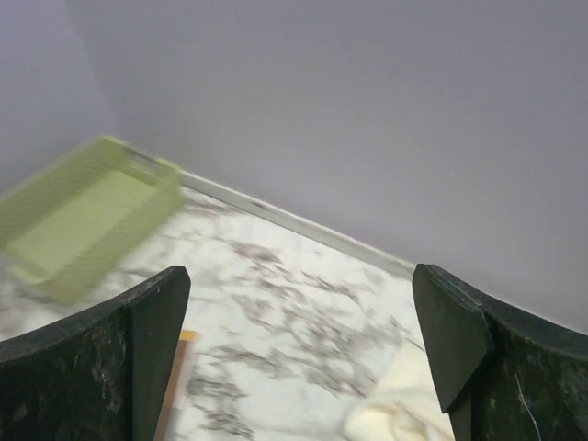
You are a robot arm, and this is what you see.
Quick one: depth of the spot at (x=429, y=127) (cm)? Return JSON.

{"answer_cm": 48.6}

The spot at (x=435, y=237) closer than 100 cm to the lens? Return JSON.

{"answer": true}

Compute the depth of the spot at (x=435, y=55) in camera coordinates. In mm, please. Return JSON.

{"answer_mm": 423}

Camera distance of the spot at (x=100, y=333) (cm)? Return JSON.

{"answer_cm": 9.0}

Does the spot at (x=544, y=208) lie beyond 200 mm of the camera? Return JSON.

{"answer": true}

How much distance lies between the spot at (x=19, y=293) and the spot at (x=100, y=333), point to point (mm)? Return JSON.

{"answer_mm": 689}

